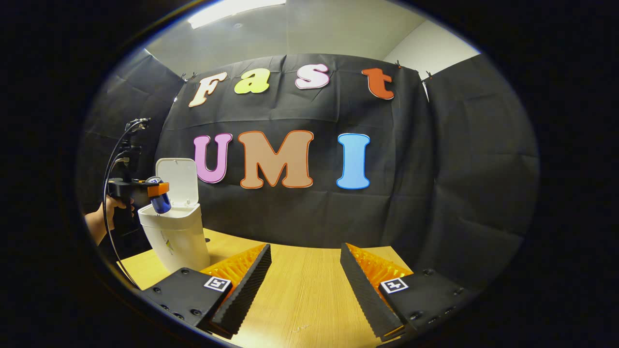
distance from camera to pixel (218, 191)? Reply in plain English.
The camera is 763 millimeters from pixel (218, 191).
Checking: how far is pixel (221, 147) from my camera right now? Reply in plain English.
728 millimeters or so.
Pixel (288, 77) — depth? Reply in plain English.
About 675 millimeters.
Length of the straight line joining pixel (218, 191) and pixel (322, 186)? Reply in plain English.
544 millimeters
